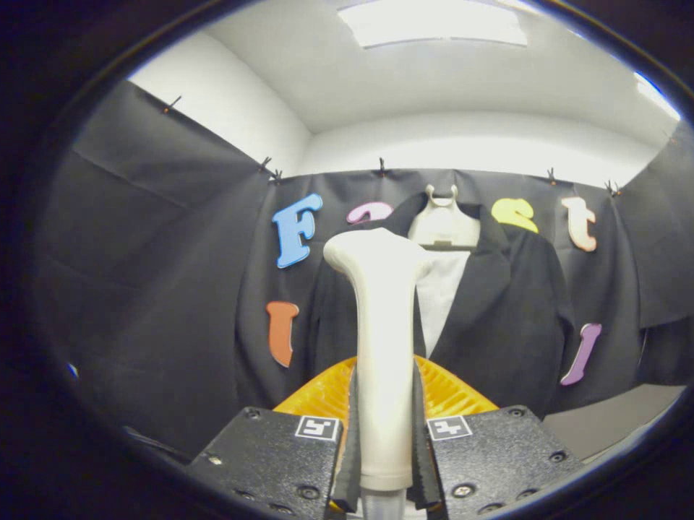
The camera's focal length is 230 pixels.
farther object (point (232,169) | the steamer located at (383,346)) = point (232,169)
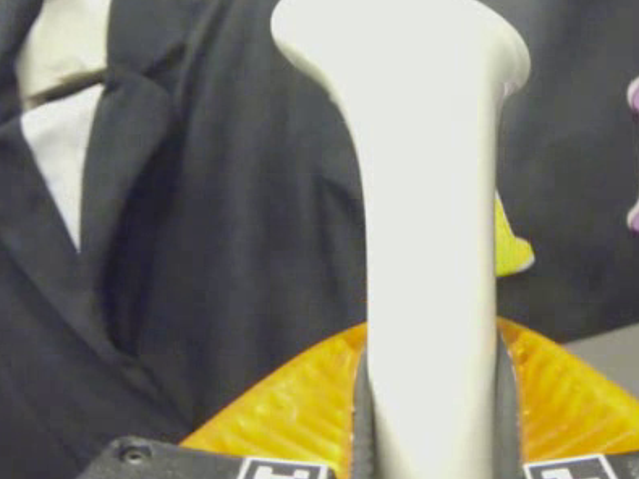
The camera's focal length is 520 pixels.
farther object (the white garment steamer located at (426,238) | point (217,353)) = point (217,353)
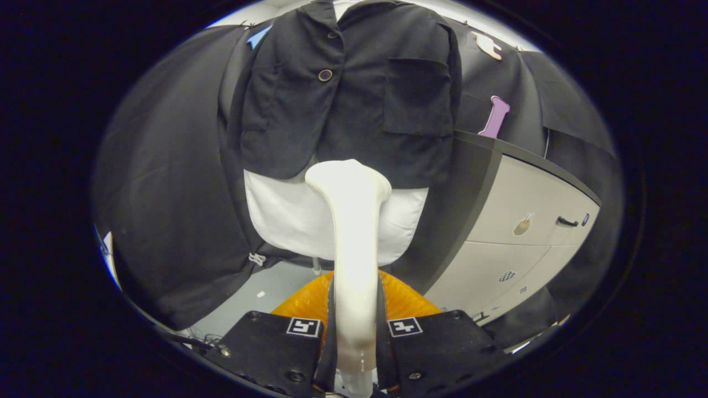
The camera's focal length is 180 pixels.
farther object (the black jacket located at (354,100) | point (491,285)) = point (491,285)
